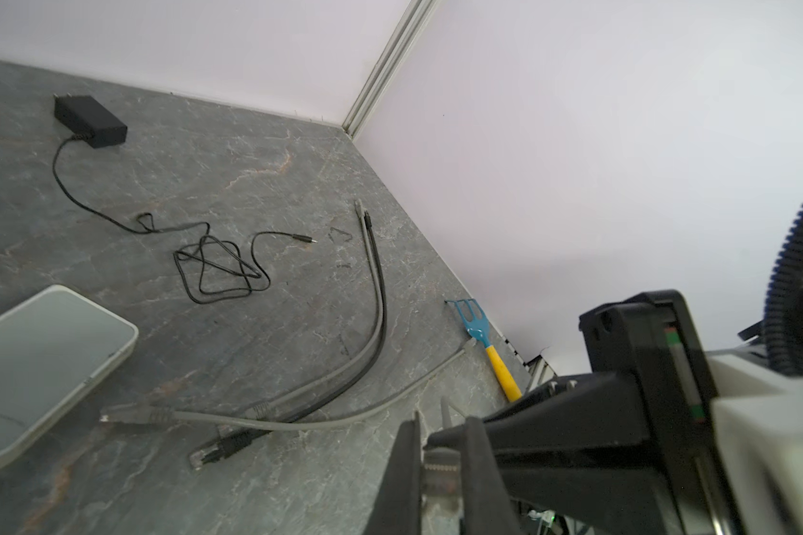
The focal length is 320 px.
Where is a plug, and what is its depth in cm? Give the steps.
Pixel: (80, 113)
Edges: (77, 134), (101, 104)
Span in the image = sqrt((101 - 77)**2 + (134 - 104)**2) = 38 px
Actual span ~ 4.1 cm
Distance from the camera = focal length * actual span / span in the image = 320 * 4.1 / 38 = 34.5 cm
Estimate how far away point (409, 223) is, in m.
0.728
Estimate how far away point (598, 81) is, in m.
0.608
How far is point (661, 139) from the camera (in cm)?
58.2
